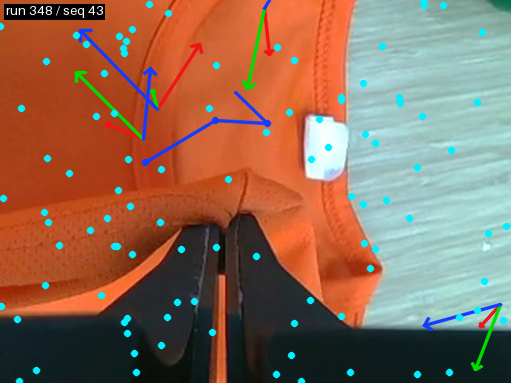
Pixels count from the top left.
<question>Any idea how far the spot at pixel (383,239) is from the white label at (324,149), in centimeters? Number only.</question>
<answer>6.1</answer>
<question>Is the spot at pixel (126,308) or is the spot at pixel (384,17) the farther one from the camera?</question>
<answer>spot at pixel (384,17)</answer>
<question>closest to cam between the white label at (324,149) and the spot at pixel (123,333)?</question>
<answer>spot at pixel (123,333)</answer>
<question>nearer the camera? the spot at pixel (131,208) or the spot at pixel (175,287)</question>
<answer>spot at pixel (175,287)</answer>
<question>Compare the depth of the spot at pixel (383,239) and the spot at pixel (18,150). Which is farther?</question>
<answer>spot at pixel (383,239)</answer>
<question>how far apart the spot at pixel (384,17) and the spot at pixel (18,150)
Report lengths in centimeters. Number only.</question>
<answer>15.5</answer>
